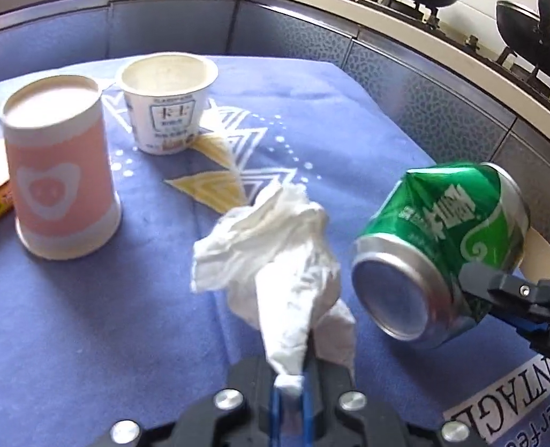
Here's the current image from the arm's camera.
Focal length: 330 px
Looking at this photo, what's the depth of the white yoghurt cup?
0.19 meters
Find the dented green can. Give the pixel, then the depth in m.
(443, 254), 0.14 meters
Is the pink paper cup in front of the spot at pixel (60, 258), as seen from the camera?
yes
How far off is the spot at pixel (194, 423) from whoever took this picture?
0.06 meters
